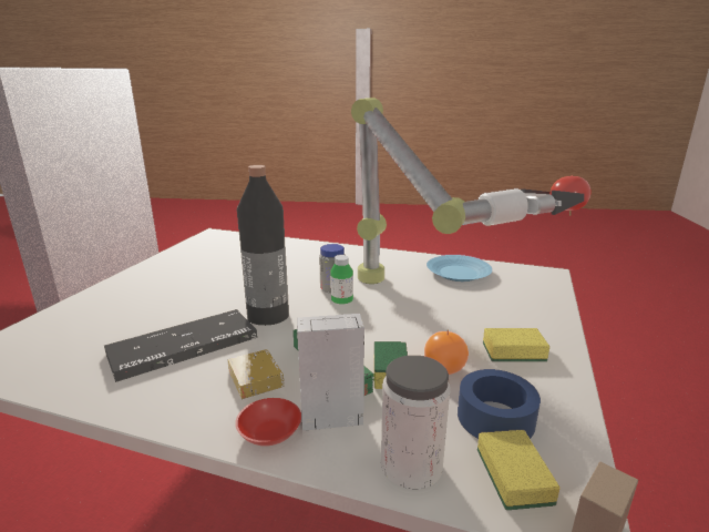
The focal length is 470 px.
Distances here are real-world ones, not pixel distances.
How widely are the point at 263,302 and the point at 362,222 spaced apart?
308mm

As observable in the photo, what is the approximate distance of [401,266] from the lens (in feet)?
4.057

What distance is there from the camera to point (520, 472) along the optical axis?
55.9 centimetres

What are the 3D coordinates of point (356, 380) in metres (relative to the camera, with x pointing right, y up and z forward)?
(0.002, -0.158, 0.646)

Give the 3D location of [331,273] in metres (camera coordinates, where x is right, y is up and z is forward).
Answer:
(-0.049, -0.016, 1.020)

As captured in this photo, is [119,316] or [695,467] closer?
[119,316]

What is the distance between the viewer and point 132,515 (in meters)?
1.245

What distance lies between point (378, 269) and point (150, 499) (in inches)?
35.61

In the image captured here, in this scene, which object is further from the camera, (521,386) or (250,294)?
(250,294)

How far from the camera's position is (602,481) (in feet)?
1.628

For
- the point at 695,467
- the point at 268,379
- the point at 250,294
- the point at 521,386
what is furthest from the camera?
the point at 695,467

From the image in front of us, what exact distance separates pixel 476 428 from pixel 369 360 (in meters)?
0.238

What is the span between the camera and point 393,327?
3.080 feet

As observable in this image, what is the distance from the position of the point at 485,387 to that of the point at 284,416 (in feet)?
1.005

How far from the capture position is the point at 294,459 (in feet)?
2.024

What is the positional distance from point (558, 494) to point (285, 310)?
584 millimetres

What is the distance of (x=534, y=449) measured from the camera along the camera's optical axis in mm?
594

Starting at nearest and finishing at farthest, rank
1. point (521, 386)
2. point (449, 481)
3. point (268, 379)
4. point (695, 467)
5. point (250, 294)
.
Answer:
1. point (449, 481)
2. point (521, 386)
3. point (268, 379)
4. point (250, 294)
5. point (695, 467)

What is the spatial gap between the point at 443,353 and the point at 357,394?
7.02 inches

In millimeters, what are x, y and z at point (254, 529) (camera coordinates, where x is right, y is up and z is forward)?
(-259, -679, 1209)

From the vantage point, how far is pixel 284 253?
92.2cm

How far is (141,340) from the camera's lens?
85.3 centimetres
